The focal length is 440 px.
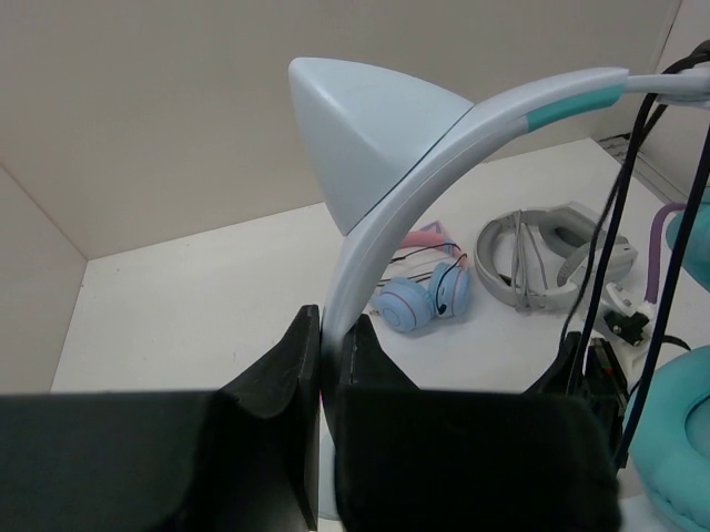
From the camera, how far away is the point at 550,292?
623 mm

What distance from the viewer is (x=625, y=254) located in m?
0.610

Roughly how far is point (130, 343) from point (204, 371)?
159 mm

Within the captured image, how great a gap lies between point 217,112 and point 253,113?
0.057 metres

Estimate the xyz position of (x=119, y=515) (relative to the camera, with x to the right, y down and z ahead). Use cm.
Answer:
(-1.6, 1.7, 2.9)

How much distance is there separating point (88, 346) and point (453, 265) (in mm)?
621

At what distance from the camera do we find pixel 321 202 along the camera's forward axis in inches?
35.42

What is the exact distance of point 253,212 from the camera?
2.888 ft

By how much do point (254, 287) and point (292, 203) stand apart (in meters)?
0.208

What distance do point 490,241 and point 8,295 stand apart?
76.4 centimetres

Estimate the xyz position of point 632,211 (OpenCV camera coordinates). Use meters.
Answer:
(0.497, -0.105, 0.772)

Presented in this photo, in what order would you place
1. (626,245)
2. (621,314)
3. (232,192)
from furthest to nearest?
1. (232,192)
2. (626,245)
3. (621,314)

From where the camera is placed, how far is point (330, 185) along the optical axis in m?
0.118

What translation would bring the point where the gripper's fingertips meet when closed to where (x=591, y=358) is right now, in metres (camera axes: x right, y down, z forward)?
(0.197, 0.055, 0.198)

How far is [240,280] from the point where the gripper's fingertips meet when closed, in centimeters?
66.9

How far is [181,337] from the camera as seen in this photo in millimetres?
722

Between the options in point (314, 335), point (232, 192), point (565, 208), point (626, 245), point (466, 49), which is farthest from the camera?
point (232, 192)

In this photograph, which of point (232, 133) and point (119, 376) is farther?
point (232, 133)

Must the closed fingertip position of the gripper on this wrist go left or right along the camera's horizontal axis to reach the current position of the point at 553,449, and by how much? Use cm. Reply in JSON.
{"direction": "right", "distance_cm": 2.0}

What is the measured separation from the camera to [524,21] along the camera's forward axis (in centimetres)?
71.3

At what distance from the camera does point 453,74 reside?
2.480ft

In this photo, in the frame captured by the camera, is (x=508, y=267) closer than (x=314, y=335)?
No

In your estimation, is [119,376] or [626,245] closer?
[626,245]

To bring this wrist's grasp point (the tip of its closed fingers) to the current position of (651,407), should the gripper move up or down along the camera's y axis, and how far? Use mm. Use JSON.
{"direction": "down", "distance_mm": 36}

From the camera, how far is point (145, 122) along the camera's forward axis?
702 mm

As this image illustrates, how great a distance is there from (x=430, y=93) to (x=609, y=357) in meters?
0.314

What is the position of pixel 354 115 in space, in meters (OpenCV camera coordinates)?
(0.000, -0.038, 0.106)
